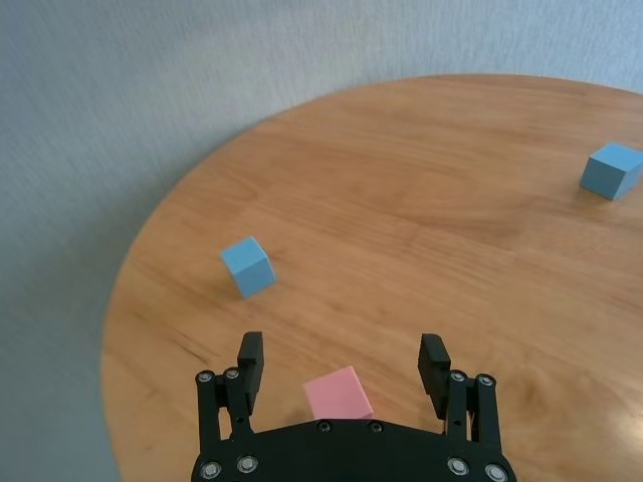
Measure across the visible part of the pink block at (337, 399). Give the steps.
Physical size ≈ 2.9 cm
Endpoints: (312, 410), (362, 390)
Apparent size = √((362 − 312)² + (410 − 390)²) = 54 px
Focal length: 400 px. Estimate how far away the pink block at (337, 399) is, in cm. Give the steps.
Distance = focal length × physical size ÷ apparent size = 400 × 2.9 ÷ 54 = 21.5 cm
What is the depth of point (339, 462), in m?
0.10
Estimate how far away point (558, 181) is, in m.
0.35
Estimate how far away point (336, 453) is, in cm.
10.1
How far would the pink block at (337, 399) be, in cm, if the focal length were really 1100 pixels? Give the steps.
Distance = focal length × physical size ÷ apparent size = 1100 × 2.9 ÷ 54 = 59.1 cm
